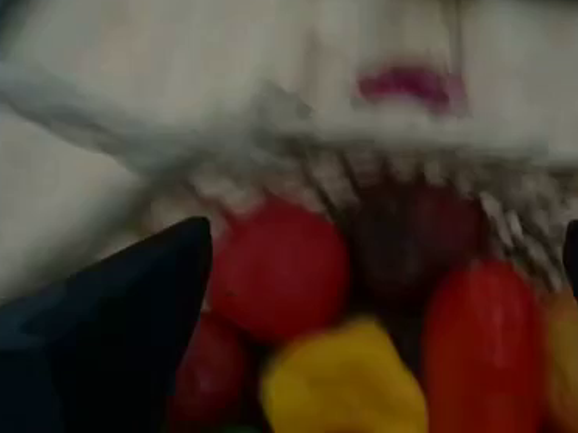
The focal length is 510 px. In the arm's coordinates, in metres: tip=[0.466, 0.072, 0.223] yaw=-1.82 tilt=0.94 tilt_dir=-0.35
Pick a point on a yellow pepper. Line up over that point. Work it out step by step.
Yellow pepper: pixel (309, 399)
Spot straight below the gripper: (336, 367)
Offset right in the image: about -0.010 m
Offset up in the image: about -0.012 m
Image right, in the arm's axes = (cos(yaw), sin(yaw)) = (cos(-1.82), sin(-1.82)) = (-0.247, -0.969)
Image up, in the arm's axes = (-sin(yaw), cos(yaw)) = (0.969, -0.247)
Move = offset right * image right + offset up * image up = -0.010 * (-0.247, -0.969) + (-0.012) * (0.969, -0.247) = (-0.009, 0.013) m
Goal = tip + move = (0.466, 0.072) + (-0.009, 0.013) = (0.457, 0.085) m
Distance to move = sqrt((-0.009)^2 + 0.013^2) = 0.016 m
Already lined up (within 0.02 m)? 0.016 < 0.02, so yes
